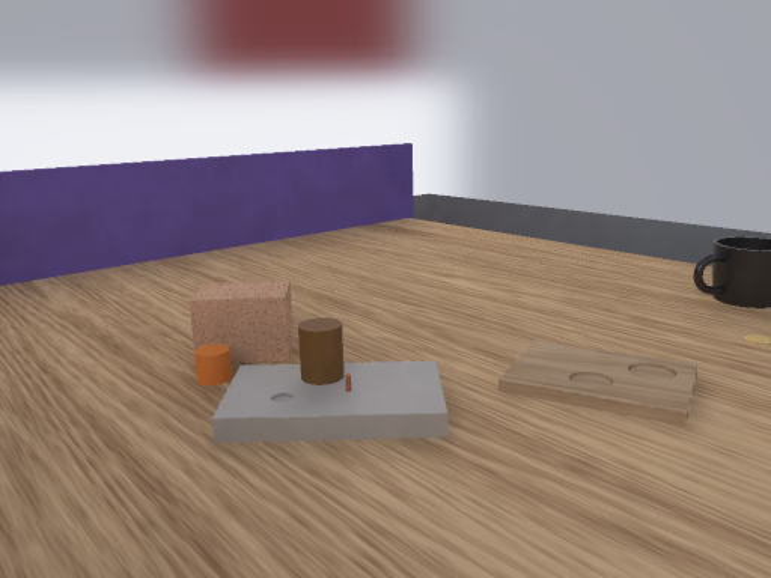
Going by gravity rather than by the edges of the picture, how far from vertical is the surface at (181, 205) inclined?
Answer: roughly 0°
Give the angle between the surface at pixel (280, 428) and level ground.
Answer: roughly 90°
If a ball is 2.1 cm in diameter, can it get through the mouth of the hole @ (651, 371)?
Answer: yes
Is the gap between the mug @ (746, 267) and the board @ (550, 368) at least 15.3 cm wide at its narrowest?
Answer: yes
